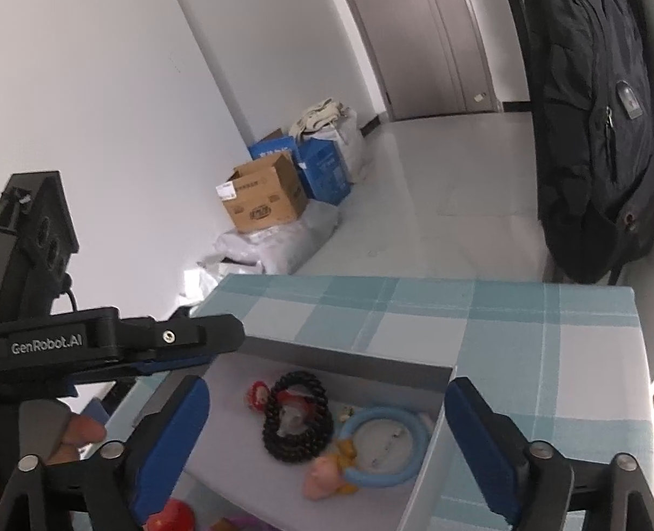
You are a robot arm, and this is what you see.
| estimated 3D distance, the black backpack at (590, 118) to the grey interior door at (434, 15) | 215.9 cm |
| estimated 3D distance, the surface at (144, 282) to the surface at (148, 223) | 20.0 cm |
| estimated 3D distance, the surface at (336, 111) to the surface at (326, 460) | 142.7 cm |
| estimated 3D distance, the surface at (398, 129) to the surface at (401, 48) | 63.1 cm |
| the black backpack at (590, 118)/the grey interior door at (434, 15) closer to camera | The black backpack |
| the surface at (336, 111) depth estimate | 135.3 cm |
